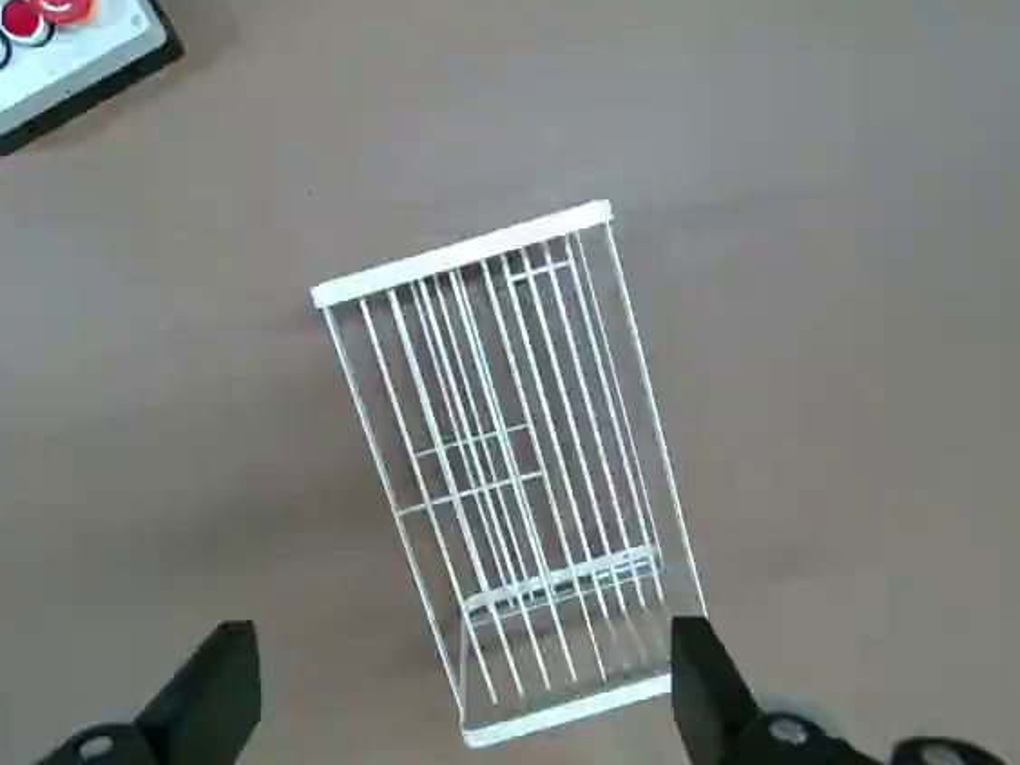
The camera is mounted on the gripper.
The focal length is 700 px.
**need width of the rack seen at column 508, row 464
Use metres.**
0.24

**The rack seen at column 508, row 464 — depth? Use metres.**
0.59

